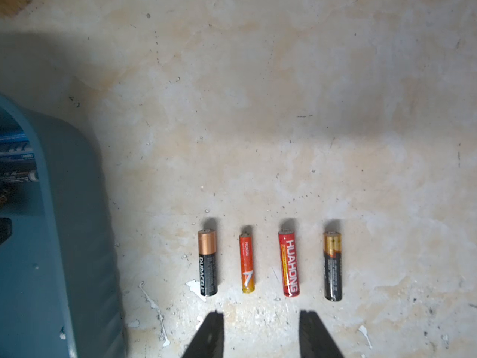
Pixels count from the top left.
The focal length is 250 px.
The lateral correction needed for the black-and-copper battery @ (331, 237) is to the right.
The orange battery @ (246, 240) sits 0.105 m from the gripper's fingertips.
In the left-right direction, the red battery @ (286, 235) is displaced from the claw by 0.023 m right.
Along the tool axis, the red battery @ (286, 235) sits beyond the tool tip by 0.095 m.
The gripper's remaining advance to be level with the black-and-copper battery @ (331, 237) is 0.095 m.
